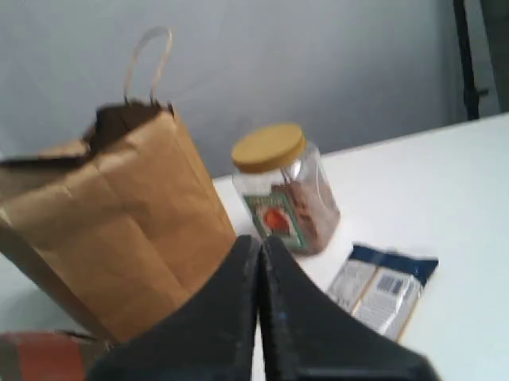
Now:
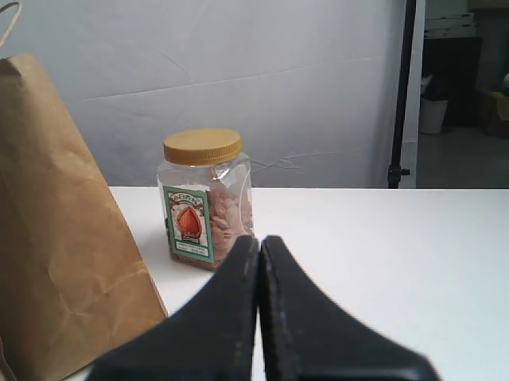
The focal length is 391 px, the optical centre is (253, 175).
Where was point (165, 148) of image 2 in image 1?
[235, 162]
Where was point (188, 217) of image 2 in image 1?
[273, 216]
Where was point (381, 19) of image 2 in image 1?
out of view
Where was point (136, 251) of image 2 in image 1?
hidden
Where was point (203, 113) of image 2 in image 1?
[255, 91]
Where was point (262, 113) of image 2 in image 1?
[313, 75]
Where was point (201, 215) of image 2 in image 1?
[284, 211]
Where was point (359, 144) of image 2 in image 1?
[424, 76]
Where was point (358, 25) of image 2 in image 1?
out of view
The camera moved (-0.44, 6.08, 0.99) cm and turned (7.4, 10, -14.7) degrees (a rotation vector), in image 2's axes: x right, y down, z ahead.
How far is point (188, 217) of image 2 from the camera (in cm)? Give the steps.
Match in image 1: (273, 216)
Lens distortion: small
Corrected for the turn = (273, 216) rotated by (-7.4, -10, 14.7) degrees = (187, 263)
Parallax in y = 263 - 217 = 46 px
Pixels from centre = 263 - 175 = 88 px
Depth = (focal length · move down - pixels from centre · move ahead) / parallax = (391 · 6.08 - 88 · 0.99) / 46 = (2377.28 - 87.12) / 46 = 2290.16 / 46 = 49.8 cm
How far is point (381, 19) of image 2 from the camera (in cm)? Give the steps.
Match in image 1: out of view, so can't triangulate
Estimated depth ≈ 92.1 cm
